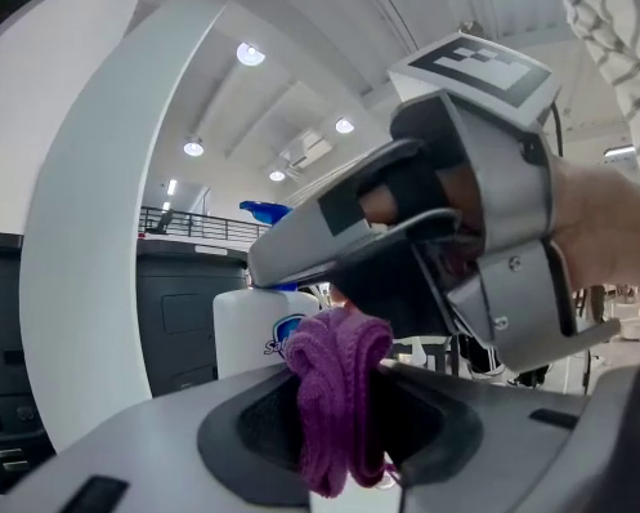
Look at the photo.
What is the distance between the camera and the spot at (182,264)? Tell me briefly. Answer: Close to 0.59 m.
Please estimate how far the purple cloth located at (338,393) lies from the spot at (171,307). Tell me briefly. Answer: Roughly 0.68 m in a straight line.
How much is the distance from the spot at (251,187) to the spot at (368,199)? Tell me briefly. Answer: Roughly 7.25 m in a straight line.
